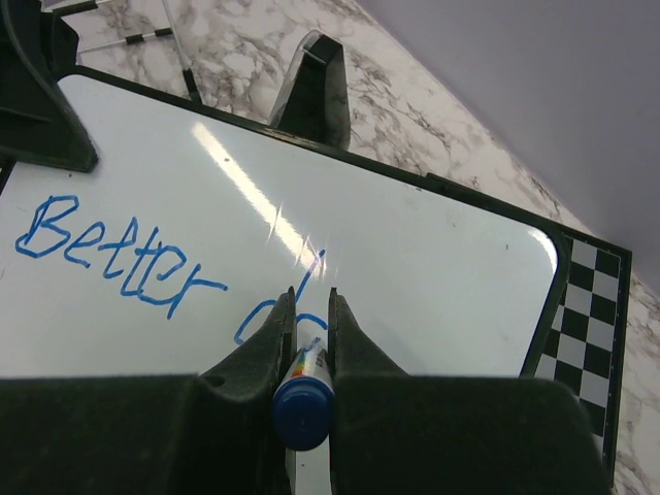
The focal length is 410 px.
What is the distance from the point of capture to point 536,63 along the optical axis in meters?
0.535

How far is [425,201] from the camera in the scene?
8.13 inches

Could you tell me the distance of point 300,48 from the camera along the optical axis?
16.31 inches

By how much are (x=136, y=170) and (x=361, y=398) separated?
0.220 meters

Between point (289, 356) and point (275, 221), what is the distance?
0.121 metres

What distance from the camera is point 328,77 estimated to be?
425 millimetres

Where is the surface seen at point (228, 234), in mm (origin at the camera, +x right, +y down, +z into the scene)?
(-53, -8, 206)

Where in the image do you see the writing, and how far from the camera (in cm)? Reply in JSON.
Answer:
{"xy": [113, 258], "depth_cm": 20.9}

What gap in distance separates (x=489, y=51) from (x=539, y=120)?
0.124 metres

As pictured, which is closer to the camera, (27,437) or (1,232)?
(27,437)

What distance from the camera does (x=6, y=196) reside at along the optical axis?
218 mm

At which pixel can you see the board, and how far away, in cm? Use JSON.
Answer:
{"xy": [434, 258], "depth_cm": 19.8}

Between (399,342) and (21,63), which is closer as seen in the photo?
(399,342)

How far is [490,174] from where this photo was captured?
0.625 m

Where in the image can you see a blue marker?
[301, 397]

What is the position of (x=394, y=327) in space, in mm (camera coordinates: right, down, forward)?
(29, 37, 191)

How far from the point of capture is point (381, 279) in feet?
0.645

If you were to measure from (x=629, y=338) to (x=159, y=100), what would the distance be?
0.634 metres

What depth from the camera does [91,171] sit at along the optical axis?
0.717 feet

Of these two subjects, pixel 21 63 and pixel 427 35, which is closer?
pixel 21 63
